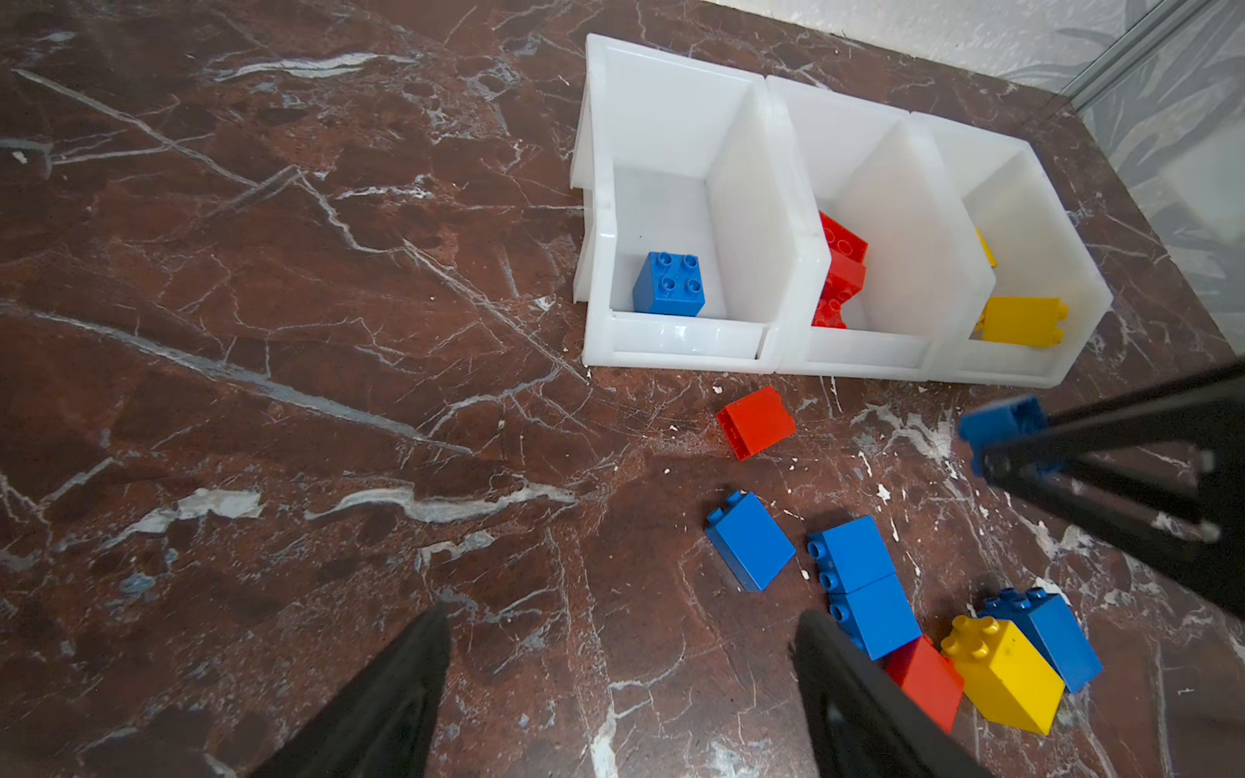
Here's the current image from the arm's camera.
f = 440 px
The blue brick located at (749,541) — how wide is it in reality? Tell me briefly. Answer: 3.5 cm, roughly.
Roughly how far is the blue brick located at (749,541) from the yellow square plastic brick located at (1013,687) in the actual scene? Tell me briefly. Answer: Approximately 15.1 cm.
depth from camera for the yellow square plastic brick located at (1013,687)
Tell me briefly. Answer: Estimated at 22.8 cm.
